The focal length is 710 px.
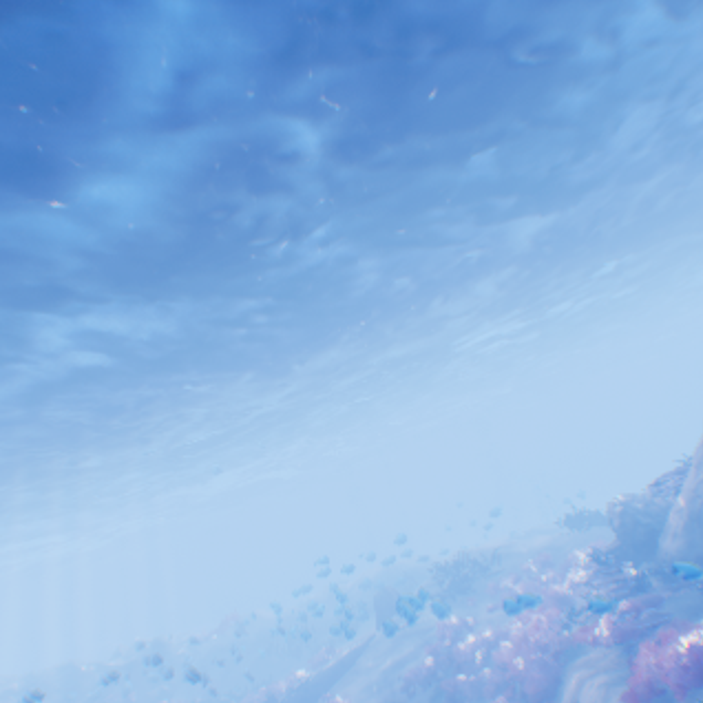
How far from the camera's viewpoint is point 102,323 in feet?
60.7

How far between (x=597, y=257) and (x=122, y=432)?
21563 mm

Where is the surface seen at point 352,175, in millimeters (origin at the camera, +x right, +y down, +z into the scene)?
(-15, -3703, 16134)

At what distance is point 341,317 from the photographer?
25.7m

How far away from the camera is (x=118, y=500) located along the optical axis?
153 ft

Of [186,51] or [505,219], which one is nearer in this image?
[186,51]

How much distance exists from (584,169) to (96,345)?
47.8 ft

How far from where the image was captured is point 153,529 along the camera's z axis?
73.3 metres

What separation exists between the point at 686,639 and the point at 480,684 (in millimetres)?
9198

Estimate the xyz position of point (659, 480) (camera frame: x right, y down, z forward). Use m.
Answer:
(8.07, 3.52, 18.57)

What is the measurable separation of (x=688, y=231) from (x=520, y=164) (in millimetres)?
17185

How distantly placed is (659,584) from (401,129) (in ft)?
37.6

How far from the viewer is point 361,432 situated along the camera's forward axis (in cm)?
5801

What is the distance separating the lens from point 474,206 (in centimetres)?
2049

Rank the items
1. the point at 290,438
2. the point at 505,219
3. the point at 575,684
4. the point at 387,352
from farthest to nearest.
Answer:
1. the point at 290,438
2. the point at 387,352
3. the point at 505,219
4. the point at 575,684

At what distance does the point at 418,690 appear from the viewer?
20594mm

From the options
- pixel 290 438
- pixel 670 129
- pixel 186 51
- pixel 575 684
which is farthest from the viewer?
pixel 290 438

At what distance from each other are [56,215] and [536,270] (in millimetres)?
20705

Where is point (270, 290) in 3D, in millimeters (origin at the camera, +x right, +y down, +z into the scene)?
(-2371, -1600, 20741)

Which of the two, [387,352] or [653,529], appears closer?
[653,529]

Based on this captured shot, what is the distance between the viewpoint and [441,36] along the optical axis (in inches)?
502

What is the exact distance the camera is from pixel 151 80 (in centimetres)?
1102

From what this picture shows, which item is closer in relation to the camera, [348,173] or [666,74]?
[348,173]
